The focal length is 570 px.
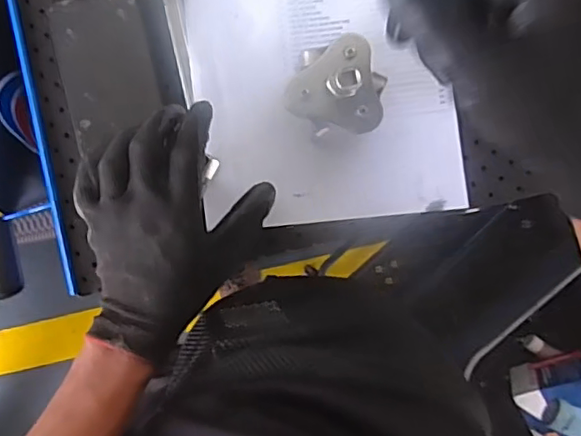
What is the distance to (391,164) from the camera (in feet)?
1.565

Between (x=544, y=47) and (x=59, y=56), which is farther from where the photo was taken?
(x=59, y=56)

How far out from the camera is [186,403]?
0.405m

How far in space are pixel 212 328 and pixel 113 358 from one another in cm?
9.2

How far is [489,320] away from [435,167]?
409 mm

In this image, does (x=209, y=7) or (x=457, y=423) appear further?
(x=209, y=7)

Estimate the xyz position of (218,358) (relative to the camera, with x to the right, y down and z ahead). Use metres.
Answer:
(-0.057, 0.106, 0.438)

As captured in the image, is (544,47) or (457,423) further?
(457,423)

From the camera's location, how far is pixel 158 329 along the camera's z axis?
405 mm

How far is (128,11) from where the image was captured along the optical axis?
1.451 feet

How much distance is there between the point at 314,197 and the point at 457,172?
115mm

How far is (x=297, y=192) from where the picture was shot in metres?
0.468

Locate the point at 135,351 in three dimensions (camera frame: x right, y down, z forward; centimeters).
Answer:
(-11.1, 9.4, 39.7)

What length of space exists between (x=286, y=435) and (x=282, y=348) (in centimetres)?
7.9

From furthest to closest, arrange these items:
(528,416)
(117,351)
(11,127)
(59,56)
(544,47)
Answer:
(528,416)
(11,127)
(59,56)
(117,351)
(544,47)

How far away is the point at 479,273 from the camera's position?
823 mm

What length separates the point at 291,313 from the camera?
1.575 ft

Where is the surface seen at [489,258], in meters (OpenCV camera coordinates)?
(0.255, 0.050, 0.814)

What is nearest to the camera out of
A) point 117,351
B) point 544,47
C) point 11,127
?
point 544,47

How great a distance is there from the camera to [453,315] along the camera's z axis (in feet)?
2.762

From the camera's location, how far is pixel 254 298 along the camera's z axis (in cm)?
49.7

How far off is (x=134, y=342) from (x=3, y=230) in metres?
0.185

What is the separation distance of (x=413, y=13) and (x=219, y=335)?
11.13 inches
